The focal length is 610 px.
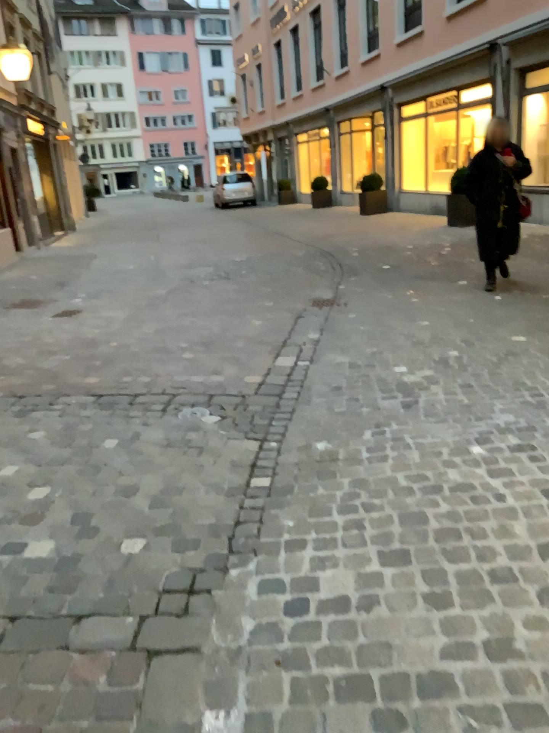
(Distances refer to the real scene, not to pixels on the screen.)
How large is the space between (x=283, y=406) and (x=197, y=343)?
1.60 meters

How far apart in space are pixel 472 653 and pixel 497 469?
1.03 meters

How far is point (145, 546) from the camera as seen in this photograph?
2223mm

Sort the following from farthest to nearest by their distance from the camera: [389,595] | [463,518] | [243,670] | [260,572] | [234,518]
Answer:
[234,518], [463,518], [260,572], [389,595], [243,670]

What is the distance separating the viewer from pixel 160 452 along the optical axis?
3.01 m

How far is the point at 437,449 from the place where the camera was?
8.95ft

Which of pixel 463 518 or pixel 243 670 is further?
pixel 463 518

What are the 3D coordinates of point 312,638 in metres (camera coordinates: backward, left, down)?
(-1.71, -0.11, 0.79)

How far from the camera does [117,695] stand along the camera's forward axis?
158cm

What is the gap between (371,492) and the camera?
2443 mm

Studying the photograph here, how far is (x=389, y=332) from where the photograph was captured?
484 centimetres

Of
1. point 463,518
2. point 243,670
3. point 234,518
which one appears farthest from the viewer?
point 234,518

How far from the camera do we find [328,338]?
4805 mm

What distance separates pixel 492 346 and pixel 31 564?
3234 mm

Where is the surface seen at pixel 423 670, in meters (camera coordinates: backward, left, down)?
(-1.56, -0.39, 0.80)

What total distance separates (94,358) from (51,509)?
2314 mm

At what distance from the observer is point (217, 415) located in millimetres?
3445

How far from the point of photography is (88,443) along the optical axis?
3.15 m

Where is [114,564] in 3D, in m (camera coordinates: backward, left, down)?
(-2.13, 0.56, 0.72)

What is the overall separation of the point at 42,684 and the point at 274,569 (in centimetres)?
76

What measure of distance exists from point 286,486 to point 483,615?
1.05 metres

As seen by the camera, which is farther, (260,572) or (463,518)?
(463,518)
